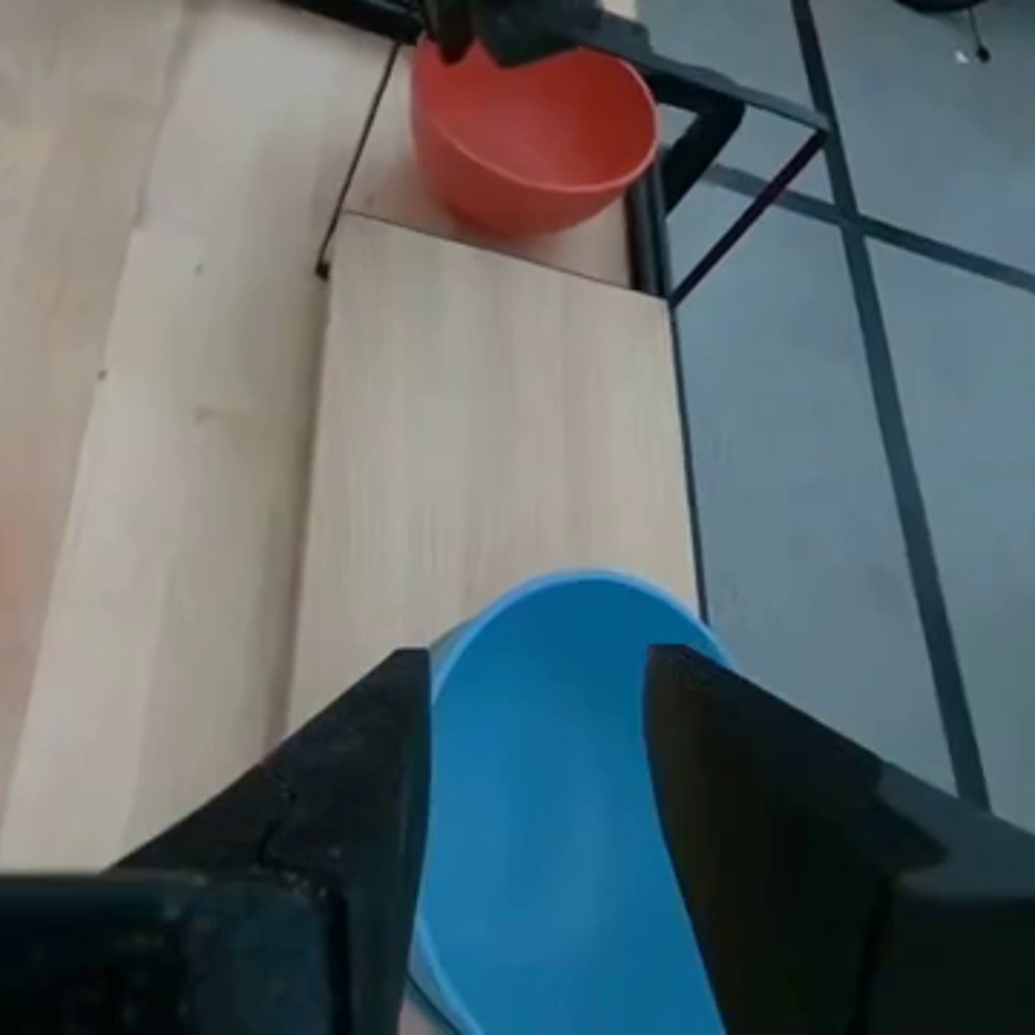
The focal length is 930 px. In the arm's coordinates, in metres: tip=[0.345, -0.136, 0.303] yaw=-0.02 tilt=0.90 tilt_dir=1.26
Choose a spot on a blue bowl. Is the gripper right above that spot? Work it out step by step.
Blue bowl: at (550, 921)
Spot straight below the gripper: (207, 918)
Gap right in the picture: about 0.110 m
Gap up in the picture: about -0.004 m
Picture right, in the arm's axes = (cos(yaw), sin(yaw)) = (cos(-0.02), sin(-0.02)) = (1.000, -0.020)
Picture up, in the arm's axes = (-sin(yaw), cos(yaw)) = (0.020, 1.000)
Move = gap right * picture right + gap up * picture up = 0.110 * (1.000, -0.020) + (-0.004) * (0.020, 1.000) = (0.110, -0.006) m
Target = tip + move = (0.345, -0.136) + (0.110, -0.006) = (0.455, -0.142) m
Distance to move = sqrt(0.110^2 + (-0.006)^2) = 0.110 m
Lined up (within 0.02 m)? 0.110 >= 0.02, so no
